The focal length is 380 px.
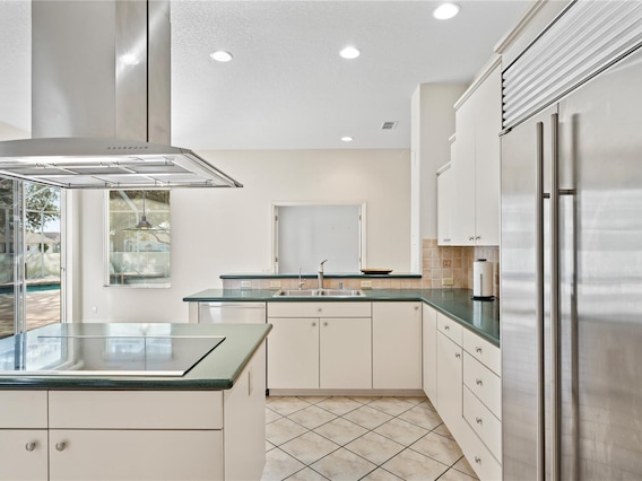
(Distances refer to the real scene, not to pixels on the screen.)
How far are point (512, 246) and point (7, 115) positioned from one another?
17.5 ft

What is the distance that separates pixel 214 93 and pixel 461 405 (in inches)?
138

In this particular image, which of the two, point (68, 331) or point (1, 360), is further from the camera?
point (68, 331)

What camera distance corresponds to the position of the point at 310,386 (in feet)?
10.9

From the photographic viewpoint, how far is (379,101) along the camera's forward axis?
4.10 m

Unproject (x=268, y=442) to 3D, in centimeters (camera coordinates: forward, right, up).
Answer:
(260, -35, -136)

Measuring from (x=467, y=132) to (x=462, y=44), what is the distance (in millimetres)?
767

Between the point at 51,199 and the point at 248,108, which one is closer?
the point at 248,108

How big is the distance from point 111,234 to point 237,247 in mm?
2038

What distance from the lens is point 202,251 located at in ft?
20.1

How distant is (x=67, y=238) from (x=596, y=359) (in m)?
6.77

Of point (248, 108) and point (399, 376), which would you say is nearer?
point (399, 376)

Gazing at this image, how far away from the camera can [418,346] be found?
327cm

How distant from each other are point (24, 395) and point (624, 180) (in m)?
1.82

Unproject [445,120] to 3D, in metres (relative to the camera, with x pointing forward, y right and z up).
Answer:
(3.69, 1.21, 1.16)

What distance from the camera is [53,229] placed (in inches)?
221

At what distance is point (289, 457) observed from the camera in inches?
94.4

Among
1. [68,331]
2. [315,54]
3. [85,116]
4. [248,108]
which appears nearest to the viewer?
[85,116]

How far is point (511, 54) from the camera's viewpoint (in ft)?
4.89

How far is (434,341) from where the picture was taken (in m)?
2.90

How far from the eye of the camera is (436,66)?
3298mm

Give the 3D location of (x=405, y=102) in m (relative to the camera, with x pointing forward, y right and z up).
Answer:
(4.14, 0.91, 1.50)

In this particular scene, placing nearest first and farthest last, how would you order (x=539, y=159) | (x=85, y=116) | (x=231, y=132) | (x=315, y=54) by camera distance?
(x=539, y=159) < (x=85, y=116) < (x=315, y=54) < (x=231, y=132)
